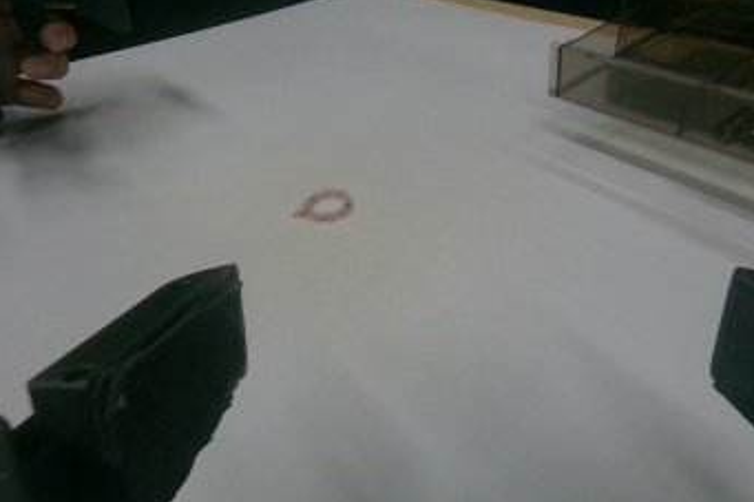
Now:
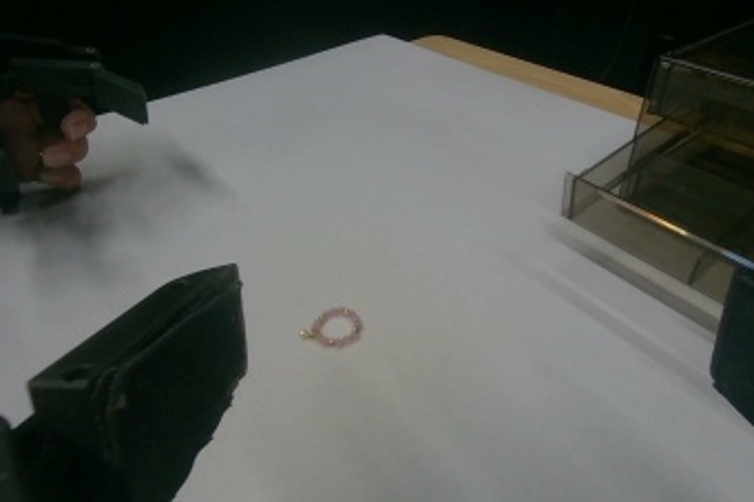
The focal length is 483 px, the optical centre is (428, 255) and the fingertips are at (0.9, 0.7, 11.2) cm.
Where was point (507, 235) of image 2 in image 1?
[496, 129]
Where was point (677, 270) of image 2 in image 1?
[666, 122]
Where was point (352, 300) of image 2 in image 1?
[341, 183]
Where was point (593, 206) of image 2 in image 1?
[583, 84]
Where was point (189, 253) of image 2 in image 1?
[178, 161]
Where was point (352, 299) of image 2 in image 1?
[341, 183]
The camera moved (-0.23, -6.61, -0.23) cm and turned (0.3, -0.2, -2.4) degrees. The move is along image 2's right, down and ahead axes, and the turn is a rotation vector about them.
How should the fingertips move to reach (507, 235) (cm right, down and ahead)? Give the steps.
In image 1: (496, 129)
Lens distortion: small
Without the rotation = (496, 129) rotated by (-0.3, 0.2, 2.4) degrees = (503, 135)
Shift in y = 135 - 235 = -100 px
Pixels from centre = 135 - 255 = -120 px
Depth = (focal length * move down - pixels from centre * move ahead) / shift = (483 * (-6.61) - (-120) * (-0.23)) / (-100) = (-3192.63 - 27.6) / (-100) = -3220.23 / (-100) = 32.2 cm
Right of the camera = (x - centre x) * depth / focal length = (507 - 428) * 32.2 / 483 = 5.3 cm
Down from the camera = (y - centre y) * depth / focal length = (235 - 255) * 32.2 / 483 = -1.3 cm
From the fingertips = (right, down, depth) - fingertips = (5.3, -1.3, 32.2) - (0.9, 0.7, 11.2) = (4.4, -2.0, 21.0) cm
Between the fingers? no
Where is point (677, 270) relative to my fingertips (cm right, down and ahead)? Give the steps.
In image 1: (666, 122)
Lens distortion: small
Without the rotation = (666, 122) rotated by (-0.3, 0.2, 2.4) degrees = (673, 135)
Shift in y = 135 - 270 = -135 px
Pixels from centre = 135 - 255 = -120 px
Depth = (focal length * move down - pixels from centre * move ahead) / shift = (483 * (-6.61) - (-120) * (-0.23)) / (-135) = (-3192.63 - 27.6) / (-135) = -3220.23 / (-135) = 23.9 cm
Right of the camera: about 12.5 cm
Down from the camera: about 0.7 cm
From the fingertips = (right, down, depth) - fingertips = (12.5, 0.7, 23.9) - (0.9, 0.7, 11.2) = (11.6, 0.0, 12.7) cm
Between the fingers? no
